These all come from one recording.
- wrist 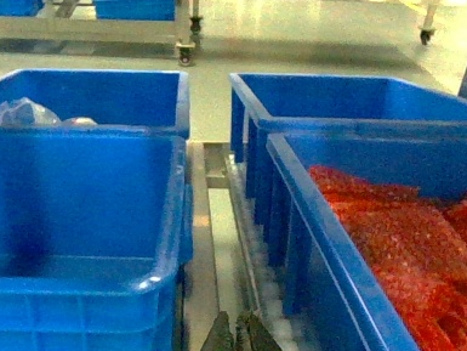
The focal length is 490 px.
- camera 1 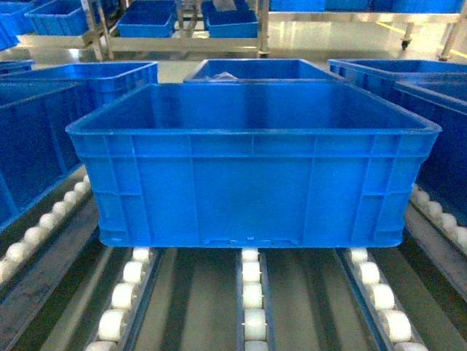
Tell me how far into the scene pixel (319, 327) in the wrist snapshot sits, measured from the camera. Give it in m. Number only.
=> 0.428
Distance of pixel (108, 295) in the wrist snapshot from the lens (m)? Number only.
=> 0.251
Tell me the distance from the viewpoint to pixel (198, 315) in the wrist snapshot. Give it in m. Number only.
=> 0.490
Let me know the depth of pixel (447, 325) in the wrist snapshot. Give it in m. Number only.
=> 0.386
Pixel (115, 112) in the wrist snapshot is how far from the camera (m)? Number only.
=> 1.011
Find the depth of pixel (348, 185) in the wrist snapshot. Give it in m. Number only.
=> 0.571
